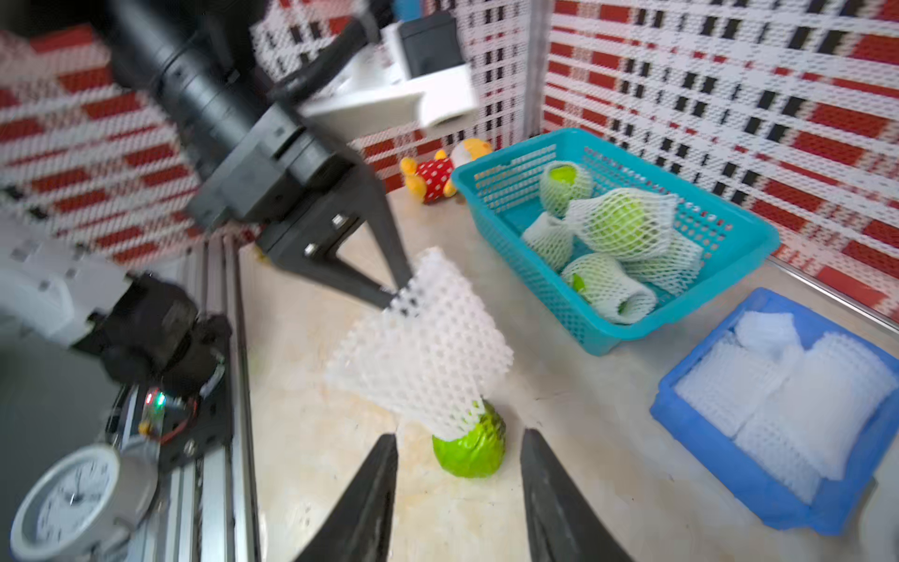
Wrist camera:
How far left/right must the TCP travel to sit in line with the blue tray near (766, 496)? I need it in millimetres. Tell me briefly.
For the blue tray near (766, 496): 251 mm to the right.
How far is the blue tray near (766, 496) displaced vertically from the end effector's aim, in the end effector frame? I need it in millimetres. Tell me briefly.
Approximately 173 mm down.
